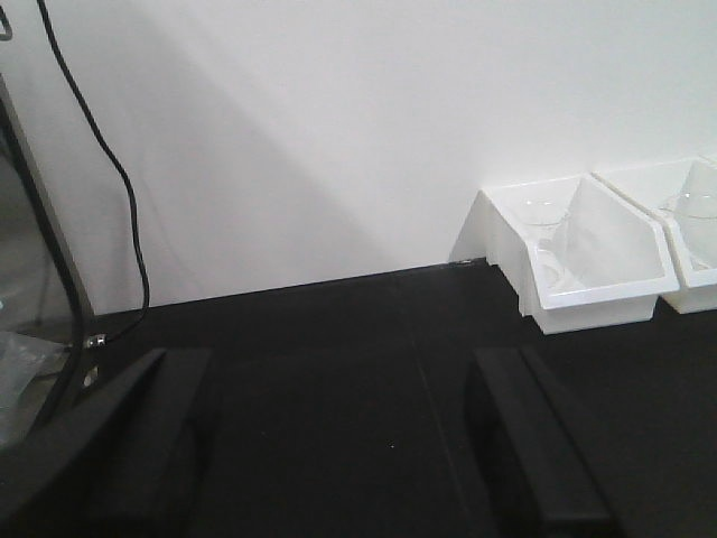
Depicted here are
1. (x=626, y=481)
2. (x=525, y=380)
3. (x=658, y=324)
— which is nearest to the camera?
(x=626, y=481)

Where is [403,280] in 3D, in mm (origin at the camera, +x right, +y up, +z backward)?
(82, -53, -801)

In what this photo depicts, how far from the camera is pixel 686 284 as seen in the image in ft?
1.996

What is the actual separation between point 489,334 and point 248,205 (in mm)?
364

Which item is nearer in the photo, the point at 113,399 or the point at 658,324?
the point at 113,399

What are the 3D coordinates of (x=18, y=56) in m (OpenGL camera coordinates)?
(-0.397, 0.227, -0.672)

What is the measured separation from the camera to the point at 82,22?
662mm

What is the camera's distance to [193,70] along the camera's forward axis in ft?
2.272

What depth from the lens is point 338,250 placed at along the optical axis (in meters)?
0.812

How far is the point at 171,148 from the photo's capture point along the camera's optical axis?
2.398 ft

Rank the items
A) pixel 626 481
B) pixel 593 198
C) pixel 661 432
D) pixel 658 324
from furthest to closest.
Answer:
pixel 593 198 > pixel 658 324 > pixel 661 432 > pixel 626 481

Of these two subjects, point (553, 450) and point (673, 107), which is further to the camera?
point (673, 107)

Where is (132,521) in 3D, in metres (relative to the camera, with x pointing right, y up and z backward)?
(-0.027, -0.035, -0.071)

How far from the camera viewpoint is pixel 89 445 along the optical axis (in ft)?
0.255

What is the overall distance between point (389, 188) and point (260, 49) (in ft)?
0.819

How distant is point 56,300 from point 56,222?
0.298 ft

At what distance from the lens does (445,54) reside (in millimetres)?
704

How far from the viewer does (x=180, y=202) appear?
0.763 metres

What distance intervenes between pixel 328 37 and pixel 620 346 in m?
0.496

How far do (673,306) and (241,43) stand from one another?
609mm

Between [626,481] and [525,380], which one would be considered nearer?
[626,481]

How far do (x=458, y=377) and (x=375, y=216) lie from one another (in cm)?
27.6

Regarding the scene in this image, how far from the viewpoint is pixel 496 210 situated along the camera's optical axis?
2.374ft
